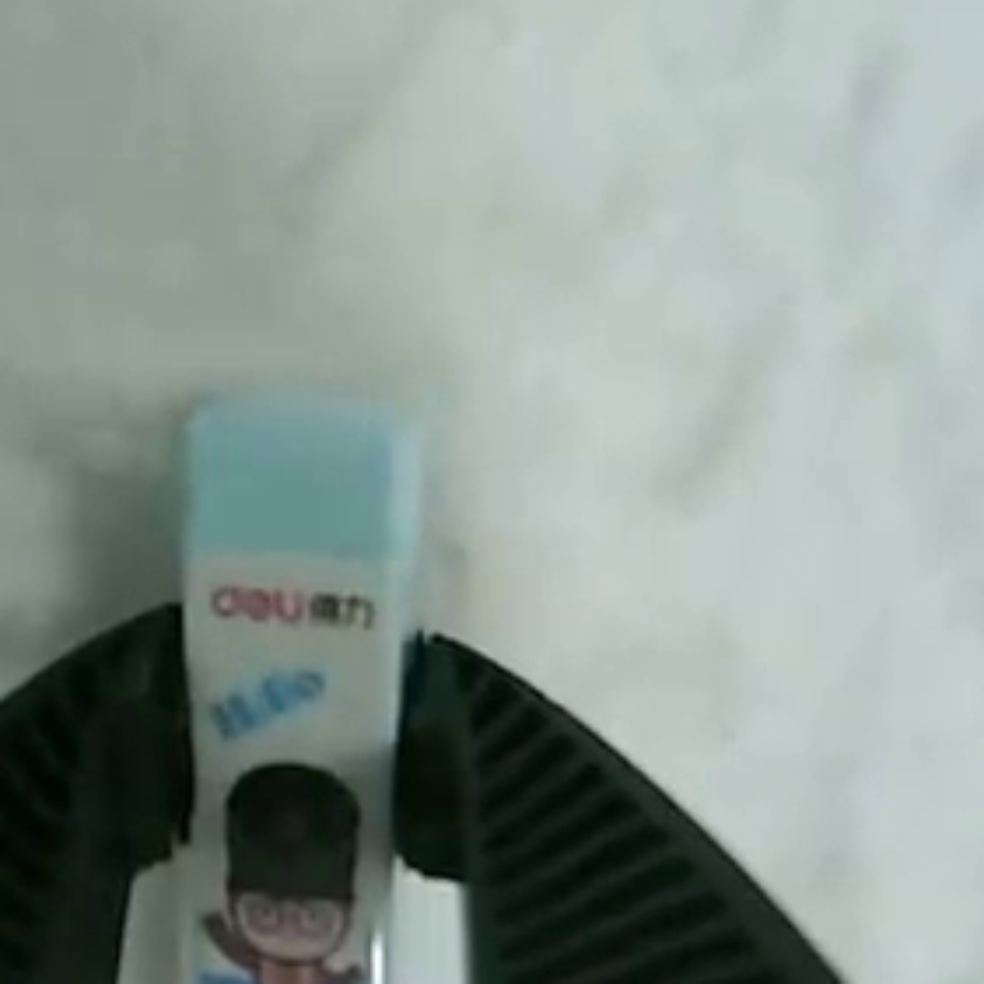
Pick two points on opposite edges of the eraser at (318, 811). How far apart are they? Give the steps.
Physical span ≈ 1.5 cm
Edges: (195, 810), (388, 813)
Apparent span = √((388 − 195)² + (813 − 810)²) = 193 px
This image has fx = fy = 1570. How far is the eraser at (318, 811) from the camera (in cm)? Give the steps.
Depth = focal length × physical span / apparent span = 1570 × 1.5 / 193 = 12.2 cm
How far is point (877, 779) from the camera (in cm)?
13.2
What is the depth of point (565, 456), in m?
0.13
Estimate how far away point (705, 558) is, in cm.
12.9
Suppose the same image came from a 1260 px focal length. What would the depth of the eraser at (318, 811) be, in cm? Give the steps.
Depth = focal length × physical span / apparent span = 1260 × 1.5 / 193 = 9.8 cm
